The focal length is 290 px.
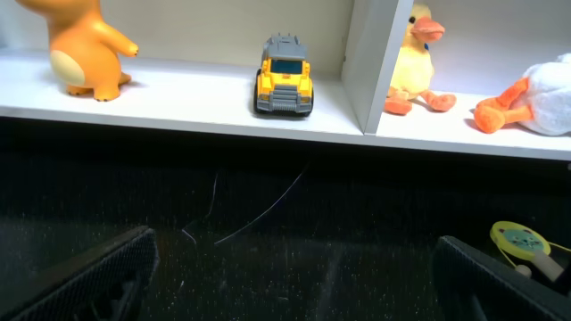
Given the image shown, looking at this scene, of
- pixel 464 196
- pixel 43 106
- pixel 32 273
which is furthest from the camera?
pixel 464 196

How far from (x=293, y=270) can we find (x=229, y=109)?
18.0 cm

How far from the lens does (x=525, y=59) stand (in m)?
0.391

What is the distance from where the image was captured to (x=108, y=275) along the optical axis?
0.075 m

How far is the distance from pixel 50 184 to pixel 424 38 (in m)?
0.468

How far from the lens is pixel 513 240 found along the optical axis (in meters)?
0.289

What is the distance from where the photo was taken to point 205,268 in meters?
0.258

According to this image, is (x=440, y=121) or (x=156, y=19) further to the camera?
(x=156, y=19)

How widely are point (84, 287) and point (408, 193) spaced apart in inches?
14.35

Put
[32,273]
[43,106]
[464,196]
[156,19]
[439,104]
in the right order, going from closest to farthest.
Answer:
[32,273] < [43,106] < [439,104] < [464,196] < [156,19]

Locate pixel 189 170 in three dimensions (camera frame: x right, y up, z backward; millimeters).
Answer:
(-116, -12, -375)

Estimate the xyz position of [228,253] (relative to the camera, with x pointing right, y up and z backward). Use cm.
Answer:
(-4.7, -8.7, -27.3)

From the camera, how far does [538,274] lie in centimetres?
27.1

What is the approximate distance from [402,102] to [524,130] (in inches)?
5.43

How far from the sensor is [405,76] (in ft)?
1.126

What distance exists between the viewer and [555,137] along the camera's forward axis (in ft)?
1.042

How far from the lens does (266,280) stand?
25.3cm

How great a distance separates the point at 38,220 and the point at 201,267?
7.10 inches

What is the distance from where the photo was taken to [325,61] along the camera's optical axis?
439 mm

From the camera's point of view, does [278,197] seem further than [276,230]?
Yes

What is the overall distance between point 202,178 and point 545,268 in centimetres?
36.4

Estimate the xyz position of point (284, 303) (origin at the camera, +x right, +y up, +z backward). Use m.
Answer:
(0.004, -0.116, -0.236)

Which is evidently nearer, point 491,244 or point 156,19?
point 491,244
